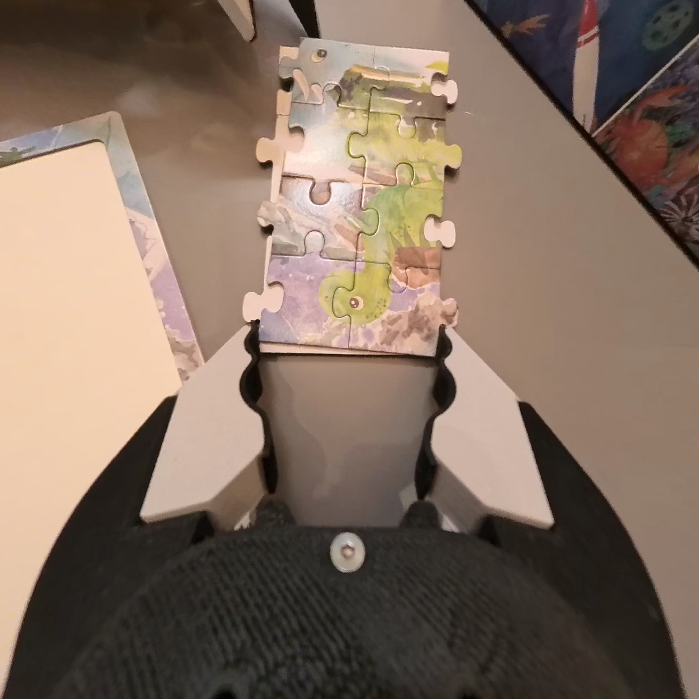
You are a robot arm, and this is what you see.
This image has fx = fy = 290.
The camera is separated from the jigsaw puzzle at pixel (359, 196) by 16.3cm.
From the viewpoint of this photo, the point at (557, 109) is 18.2cm away.
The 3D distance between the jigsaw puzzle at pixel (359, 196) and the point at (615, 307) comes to 15.3cm.
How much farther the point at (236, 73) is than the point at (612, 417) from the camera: 3.0cm.
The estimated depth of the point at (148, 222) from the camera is 15.9cm.
